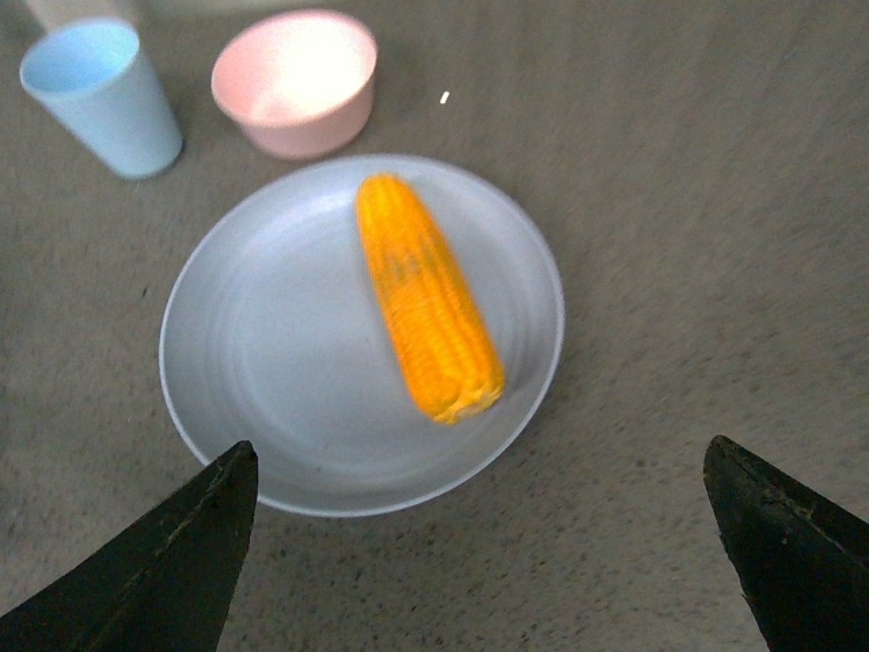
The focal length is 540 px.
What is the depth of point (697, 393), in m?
0.29
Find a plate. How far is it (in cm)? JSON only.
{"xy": [279, 360], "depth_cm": 31.5}
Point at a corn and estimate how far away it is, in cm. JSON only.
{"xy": [441, 342], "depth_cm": 26.1}
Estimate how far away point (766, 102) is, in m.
0.40
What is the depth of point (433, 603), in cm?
25.3
